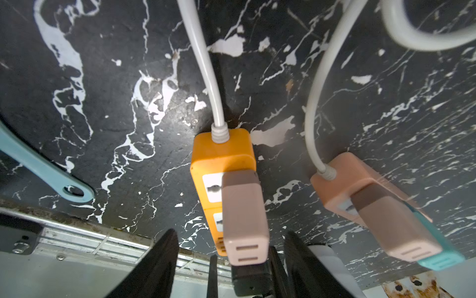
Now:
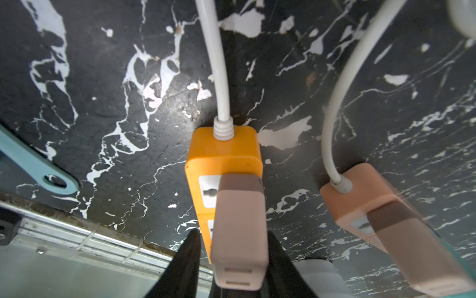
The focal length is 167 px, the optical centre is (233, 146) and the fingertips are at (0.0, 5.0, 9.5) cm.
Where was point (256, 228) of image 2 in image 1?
[257, 212]
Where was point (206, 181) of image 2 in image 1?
[209, 179]
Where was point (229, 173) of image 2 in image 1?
[228, 170]
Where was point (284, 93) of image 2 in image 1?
[268, 99]
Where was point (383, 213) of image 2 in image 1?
[363, 194]
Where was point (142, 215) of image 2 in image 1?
[151, 216]
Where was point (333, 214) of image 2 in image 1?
[322, 200]
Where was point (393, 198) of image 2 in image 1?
[370, 180]
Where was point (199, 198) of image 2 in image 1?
[204, 194]
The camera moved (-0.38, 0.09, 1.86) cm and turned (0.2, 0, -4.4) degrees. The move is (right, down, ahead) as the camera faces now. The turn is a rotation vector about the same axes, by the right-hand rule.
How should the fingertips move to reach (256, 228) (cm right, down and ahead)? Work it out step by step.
Same point in image 1: (257, 212)
Lens distortion: small
Without the rotation = (257, 212) rotated by (-0.2, 0, 4.4) degrees = (252, 214)
Parallax in y = 214 − 228 = -14 px
Pixels from centre = 214 − 146 = 68 px
Depth = (focal length × move down − pixels from centre × move ahead) / parallax = (167 × 0.09 − 68 × 1.86) / (-14) = (15.03 − 126.48) / (-14) = -111.45 / (-14) = 8.0 cm
Right of the camera ≈ 1.1 cm
Down from the camera ≈ 3.6 cm
Offset = (right, down, depth) − fingertips = (1.1, 3.6, 8.0) − (0.0, 5.0, 9.5) = (1.1, -1.4, -1.5) cm
If I closed now, would that point be between the fingertips? no
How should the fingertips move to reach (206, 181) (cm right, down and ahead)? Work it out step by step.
Same point in image 1: (209, 179)
Lens distortion: small
Without the rotation = (209, 179) rotated by (-0.2, 0, 4.4) degrees = (206, 178)
Parallax in y = 178 − 181 = -3 px, too small to triangulate
Depth ≈ 10.8 cm
Right of the camera = (x − centre x) × depth / focal length = (206 − 233) × 10.8 / 167 = -1.7 cm
Down from the camera = (y − centre y) × depth / focal length = (181 − 146) × 10.8 / 167 = 2.3 cm
Offset = (right, down, depth) − fingertips = (-1.7, 2.3, 10.8) − (0.0, 5.0, 9.5) = (-1.7, -2.7, 1.3) cm
If I closed now, would that point be between the fingertips? no
